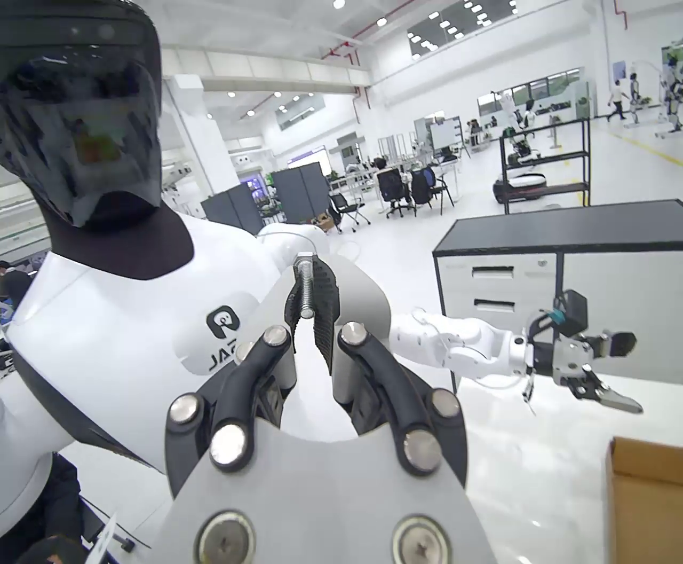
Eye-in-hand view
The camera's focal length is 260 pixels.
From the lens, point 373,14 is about 515.4 cm away.
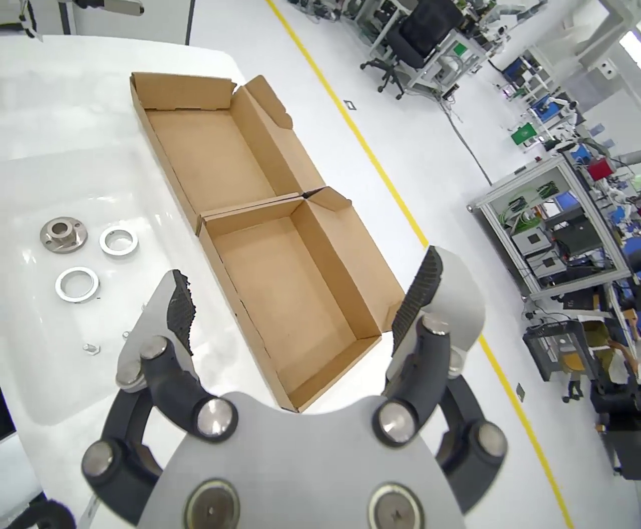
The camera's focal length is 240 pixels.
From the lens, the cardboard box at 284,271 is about 48.4 cm away.
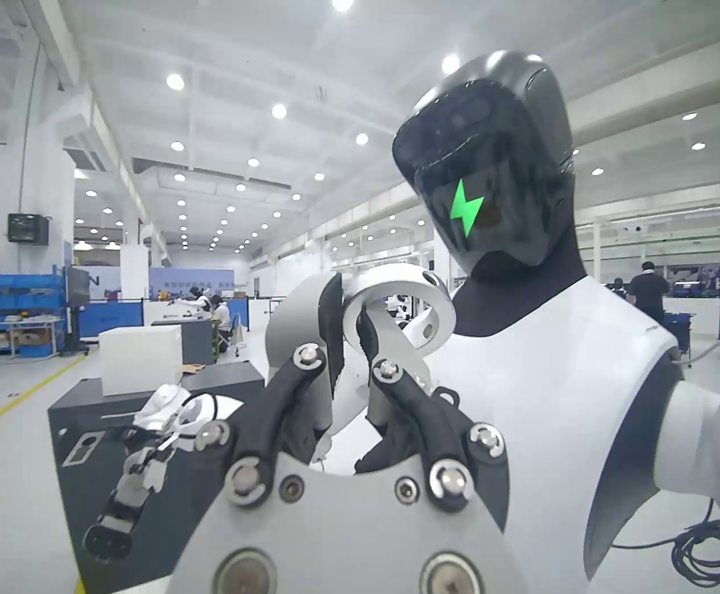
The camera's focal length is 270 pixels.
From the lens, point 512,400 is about 23.5 cm away.
